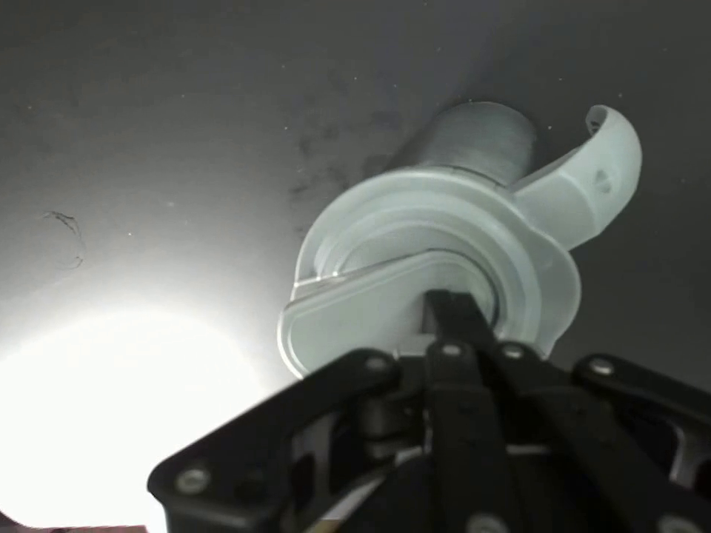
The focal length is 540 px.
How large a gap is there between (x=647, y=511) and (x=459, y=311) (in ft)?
0.275

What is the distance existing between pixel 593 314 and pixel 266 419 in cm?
38.2

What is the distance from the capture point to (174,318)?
20.66 inches

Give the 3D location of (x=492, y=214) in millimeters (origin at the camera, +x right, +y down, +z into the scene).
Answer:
(44, -17, 173)

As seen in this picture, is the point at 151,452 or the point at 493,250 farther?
the point at 151,452

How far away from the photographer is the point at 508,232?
0.570 ft

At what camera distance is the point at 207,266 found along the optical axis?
1.610 feet

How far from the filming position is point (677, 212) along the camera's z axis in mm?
381

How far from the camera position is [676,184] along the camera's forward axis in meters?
0.374

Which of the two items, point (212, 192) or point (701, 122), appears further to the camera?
point (212, 192)

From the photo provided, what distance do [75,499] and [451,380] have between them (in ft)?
2.347

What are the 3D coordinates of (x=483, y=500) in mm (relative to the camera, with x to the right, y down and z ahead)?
(17, 32, 74)

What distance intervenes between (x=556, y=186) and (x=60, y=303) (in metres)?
0.524

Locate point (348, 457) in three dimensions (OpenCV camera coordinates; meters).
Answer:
(-0.002, 0.043, 0.123)

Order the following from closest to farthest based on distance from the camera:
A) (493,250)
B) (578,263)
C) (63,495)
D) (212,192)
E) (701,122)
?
(493,250), (701,122), (578,263), (212,192), (63,495)

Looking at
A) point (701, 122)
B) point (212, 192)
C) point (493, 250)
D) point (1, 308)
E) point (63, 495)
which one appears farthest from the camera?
point (63, 495)

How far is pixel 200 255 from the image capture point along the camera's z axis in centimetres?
48.8

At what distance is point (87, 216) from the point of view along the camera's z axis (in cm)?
49.9

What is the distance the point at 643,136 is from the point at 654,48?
5.5 cm

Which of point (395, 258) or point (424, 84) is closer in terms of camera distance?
point (395, 258)

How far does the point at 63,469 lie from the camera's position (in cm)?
65.4

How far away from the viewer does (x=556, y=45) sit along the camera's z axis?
35.7cm
